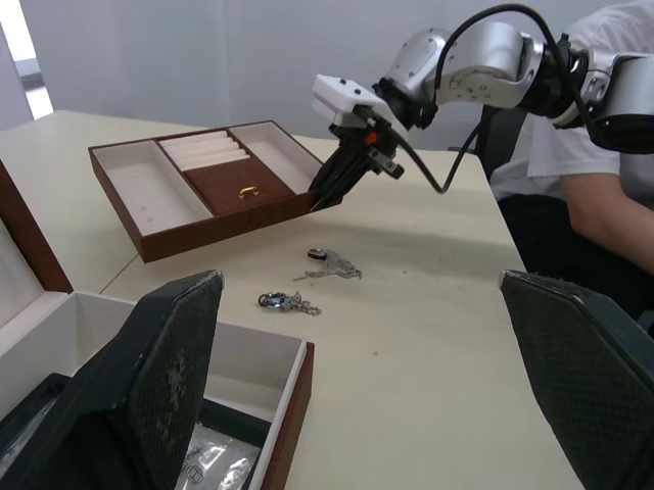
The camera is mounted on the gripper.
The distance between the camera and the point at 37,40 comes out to 894 millimetres.
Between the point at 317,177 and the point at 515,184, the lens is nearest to the point at 317,177.
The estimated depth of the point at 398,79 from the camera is 364 millimetres.
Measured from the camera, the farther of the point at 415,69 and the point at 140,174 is the point at 140,174.
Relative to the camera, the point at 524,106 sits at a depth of 363 millimetres.
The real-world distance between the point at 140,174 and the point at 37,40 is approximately 736 millimetres.
